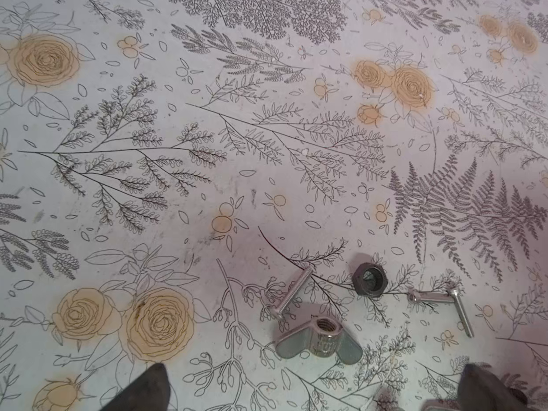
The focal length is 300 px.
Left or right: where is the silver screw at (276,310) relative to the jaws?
left
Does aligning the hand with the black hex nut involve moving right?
yes
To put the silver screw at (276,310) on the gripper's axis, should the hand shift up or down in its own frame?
down
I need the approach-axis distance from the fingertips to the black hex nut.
roughly 10.2 cm
